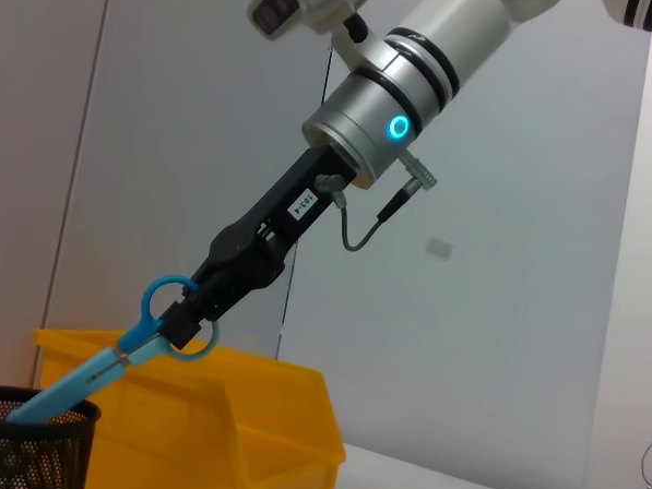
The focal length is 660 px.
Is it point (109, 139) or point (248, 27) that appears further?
point (248, 27)

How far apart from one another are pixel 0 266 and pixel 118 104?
174 mm

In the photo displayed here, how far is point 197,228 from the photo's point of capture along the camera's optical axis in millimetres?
715

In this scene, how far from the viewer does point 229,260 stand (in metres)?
0.397

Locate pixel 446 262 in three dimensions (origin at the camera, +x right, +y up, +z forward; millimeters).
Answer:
(150, -23, 833)

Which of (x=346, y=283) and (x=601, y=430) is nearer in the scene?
(x=346, y=283)

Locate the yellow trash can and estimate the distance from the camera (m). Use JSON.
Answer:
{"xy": [264, 439], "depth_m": 0.556}

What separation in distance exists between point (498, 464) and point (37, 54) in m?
0.641

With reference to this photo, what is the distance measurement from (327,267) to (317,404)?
37.0 centimetres

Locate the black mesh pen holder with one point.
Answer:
(35, 451)

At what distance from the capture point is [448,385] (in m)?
0.814

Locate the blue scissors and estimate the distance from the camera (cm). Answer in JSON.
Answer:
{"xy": [106, 362], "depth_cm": 38.5}

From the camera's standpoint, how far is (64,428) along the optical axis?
13.26 inches

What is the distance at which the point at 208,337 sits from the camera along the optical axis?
0.756 metres

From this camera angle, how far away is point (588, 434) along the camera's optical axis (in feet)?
2.467

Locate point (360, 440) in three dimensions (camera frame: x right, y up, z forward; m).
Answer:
(0.044, -0.249, 0.847)

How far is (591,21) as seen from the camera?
2.616 ft

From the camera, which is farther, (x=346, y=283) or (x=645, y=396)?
(x=645, y=396)

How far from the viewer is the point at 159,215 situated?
65.6cm

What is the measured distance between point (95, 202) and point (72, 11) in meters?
0.156
